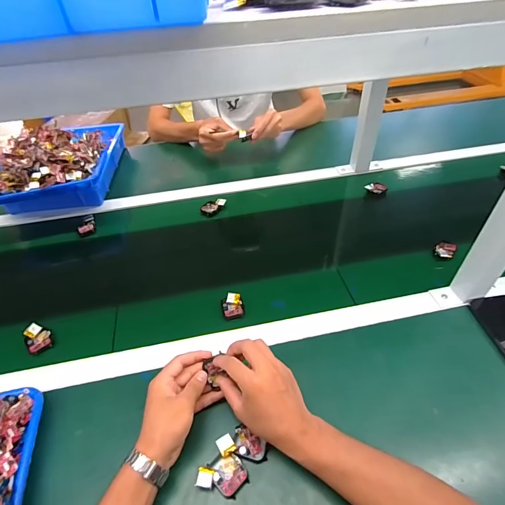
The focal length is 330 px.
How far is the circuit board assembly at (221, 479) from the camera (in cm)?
40.4
